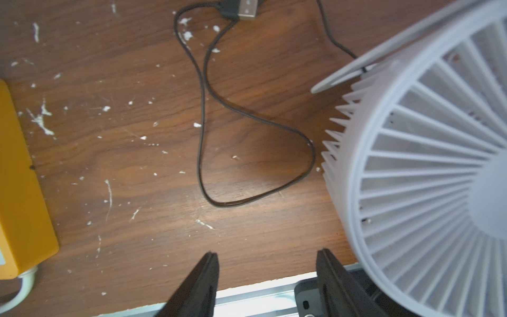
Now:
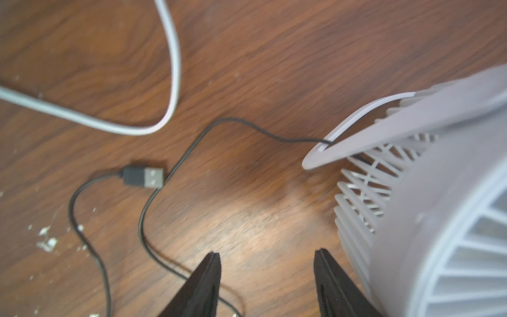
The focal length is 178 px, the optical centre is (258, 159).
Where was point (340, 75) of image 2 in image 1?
out of view
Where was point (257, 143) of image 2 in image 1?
out of view
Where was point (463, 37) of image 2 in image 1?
out of view
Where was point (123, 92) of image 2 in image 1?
out of view
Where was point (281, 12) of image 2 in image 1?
out of view
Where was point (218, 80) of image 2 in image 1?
out of view
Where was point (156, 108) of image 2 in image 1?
out of view
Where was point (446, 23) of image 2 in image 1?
out of view
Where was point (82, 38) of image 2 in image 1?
out of view
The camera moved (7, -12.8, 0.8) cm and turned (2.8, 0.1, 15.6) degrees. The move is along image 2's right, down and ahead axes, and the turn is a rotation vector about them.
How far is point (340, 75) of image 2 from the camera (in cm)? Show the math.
Match in image 1: out of view, so can't triangulate
Depth by eye ≈ 12.9 cm
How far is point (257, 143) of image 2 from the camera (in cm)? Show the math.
Match in image 1: out of view, so can't triangulate
Depth by eye ≈ 13.4 cm
